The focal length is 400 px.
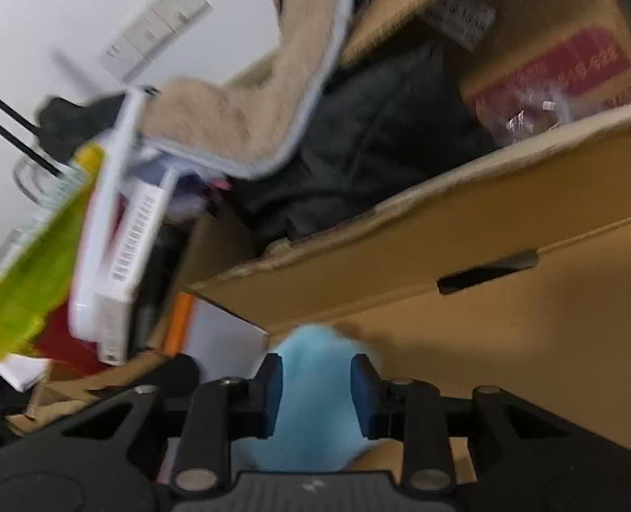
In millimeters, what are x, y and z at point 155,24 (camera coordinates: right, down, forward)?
(-299, -438, 609)

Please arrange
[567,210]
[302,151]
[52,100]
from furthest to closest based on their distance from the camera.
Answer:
[52,100], [302,151], [567,210]

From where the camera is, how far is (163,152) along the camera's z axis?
1.021 ft

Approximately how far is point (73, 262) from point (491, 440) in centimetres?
34.5

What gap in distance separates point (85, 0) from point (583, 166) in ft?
2.699

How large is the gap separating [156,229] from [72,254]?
0.146m

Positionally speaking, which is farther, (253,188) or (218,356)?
(253,188)

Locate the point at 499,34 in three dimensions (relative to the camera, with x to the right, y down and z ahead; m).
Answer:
(0.146, -0.178, 0.257)

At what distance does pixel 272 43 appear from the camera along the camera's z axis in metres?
0.649

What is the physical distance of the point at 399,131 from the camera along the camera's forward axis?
0.202m

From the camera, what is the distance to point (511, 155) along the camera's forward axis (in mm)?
149

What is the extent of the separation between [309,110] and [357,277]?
105 millimetres

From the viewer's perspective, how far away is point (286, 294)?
9.15 inches

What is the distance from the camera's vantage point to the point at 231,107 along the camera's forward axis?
29.6cm

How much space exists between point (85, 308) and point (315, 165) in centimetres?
19.8

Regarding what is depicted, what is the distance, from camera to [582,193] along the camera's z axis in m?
0.152

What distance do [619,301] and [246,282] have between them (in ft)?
0.656

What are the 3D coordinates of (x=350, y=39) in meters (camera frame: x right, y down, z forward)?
(0.024, -0.149, 0.243)

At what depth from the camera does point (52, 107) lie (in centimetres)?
53.4

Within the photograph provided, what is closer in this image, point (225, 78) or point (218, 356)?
point (218, 356)

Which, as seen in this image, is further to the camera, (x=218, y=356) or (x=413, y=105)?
(x=218, y=356)

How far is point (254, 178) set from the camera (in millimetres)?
251

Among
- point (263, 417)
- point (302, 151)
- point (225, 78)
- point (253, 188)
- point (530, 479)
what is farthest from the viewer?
point (225, 78)
